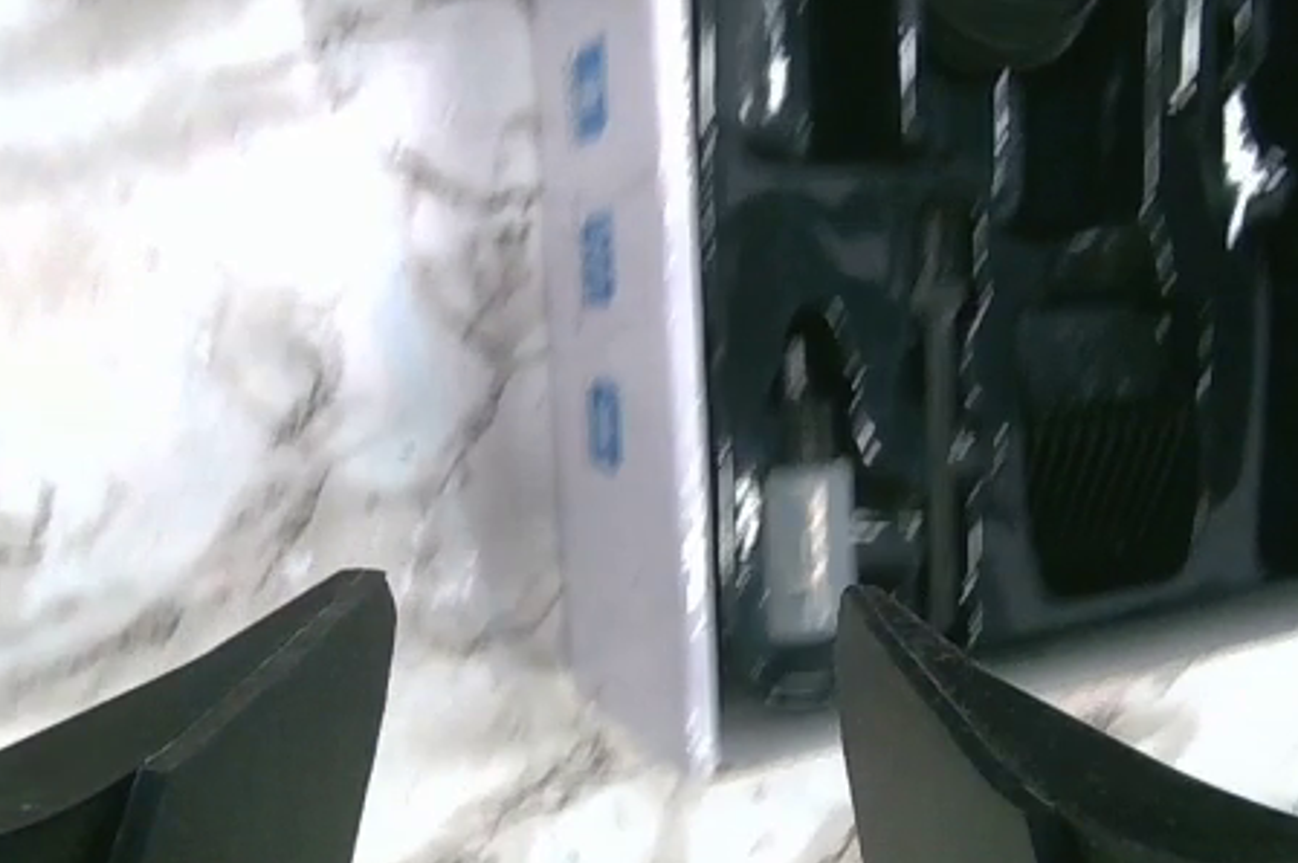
Guess the length of the small bottle at (806, 551).
A: 11 mm B: 5 mm C: 53 mm D: 24 mm
Answer: C
What's the camera's distance to the small bottle at (806, 551)?
A: 28 mm B: 106 mm C: 55 mm D: 205 mm
Answer: D
